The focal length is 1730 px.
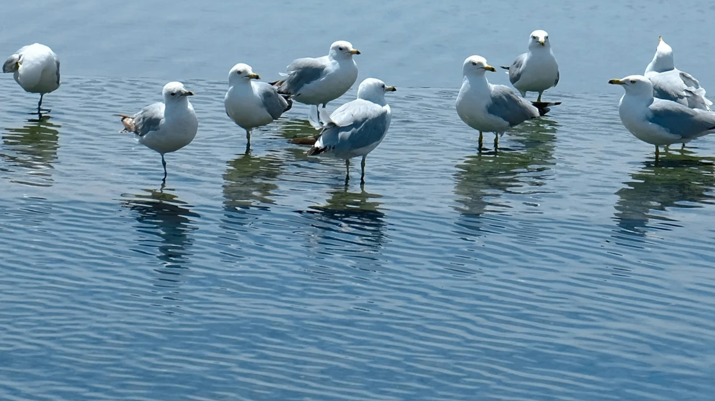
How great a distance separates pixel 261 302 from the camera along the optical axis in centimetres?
1357

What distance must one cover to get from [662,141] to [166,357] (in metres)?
7.78

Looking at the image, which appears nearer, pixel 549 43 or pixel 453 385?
pixel 453 385

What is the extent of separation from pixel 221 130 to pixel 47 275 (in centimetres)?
555

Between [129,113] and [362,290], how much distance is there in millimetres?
6512

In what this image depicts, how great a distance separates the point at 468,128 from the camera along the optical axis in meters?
20.2

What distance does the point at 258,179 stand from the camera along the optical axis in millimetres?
17335

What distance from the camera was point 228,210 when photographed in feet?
52.7

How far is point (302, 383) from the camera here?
12.0 m

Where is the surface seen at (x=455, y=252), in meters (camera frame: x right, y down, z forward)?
(0.85, 0.44, 15.07)

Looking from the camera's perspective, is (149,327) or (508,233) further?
(508,233)

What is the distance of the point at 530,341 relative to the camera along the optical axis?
12926 millimetres

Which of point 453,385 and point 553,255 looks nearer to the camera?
point 453,385

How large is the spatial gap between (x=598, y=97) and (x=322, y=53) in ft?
12.1

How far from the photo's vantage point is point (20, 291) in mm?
13580

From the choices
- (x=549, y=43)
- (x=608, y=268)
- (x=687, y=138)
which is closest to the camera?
(x=608, y=268)

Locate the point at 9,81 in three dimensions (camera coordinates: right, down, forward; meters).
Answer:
(-4.25, -1.45, 21.10)

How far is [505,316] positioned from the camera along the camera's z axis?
13.5 metres

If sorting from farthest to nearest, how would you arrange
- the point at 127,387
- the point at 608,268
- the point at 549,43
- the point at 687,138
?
the point at 549,43 > the point at 687,138 > the point at 608,268 > the point at 127,387

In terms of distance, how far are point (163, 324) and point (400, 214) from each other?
12.5 feet

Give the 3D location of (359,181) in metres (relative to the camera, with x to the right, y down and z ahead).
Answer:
(0.02, -0.19, 17.36)

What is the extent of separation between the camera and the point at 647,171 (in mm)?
18248

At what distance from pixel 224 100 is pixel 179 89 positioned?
307 cm
